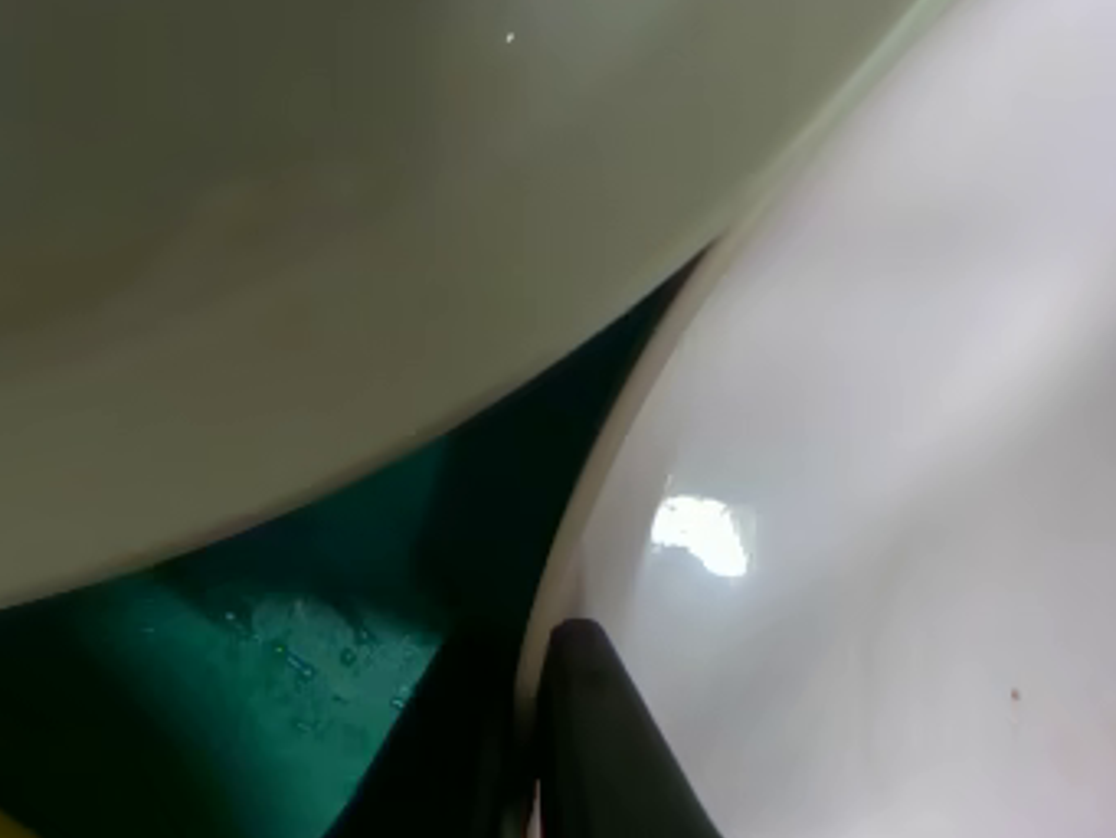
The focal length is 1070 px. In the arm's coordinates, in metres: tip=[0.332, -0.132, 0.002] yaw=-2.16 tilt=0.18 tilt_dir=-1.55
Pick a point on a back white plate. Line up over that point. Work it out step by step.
Back white plate: at (132, 132)
Spot straight below the gripper: (503, 614)
Offset right in the picture ≈ -0.029 m
Offset up in the picture ≈ 0.048 m
Picture right, in the arm's axes = (cos(yaw), sin(yaw)) = (cos(-2.16), sin(-2.16)) = (-0.556, -0.831)
Picture up, in the arm's axes = (-sin(yaw), cos(yaw)) = (0.831, -0.556)
Move = offset right × picture right + offset up × picture up = -0.029 × (-0.556, -0.831) + 0.048 × (0.831, -0.556) = (0.056, -0.003) m
New position = tip + move = (0.332, -0.132) + (0.056, -0.003) = (0.388, -0.135) m
Distance to move = √(0.056² + (-0.003)²) = 0.056 m
Lined up to begin with (within 0.02 m)? 0.056 ≥ 0.02, so no
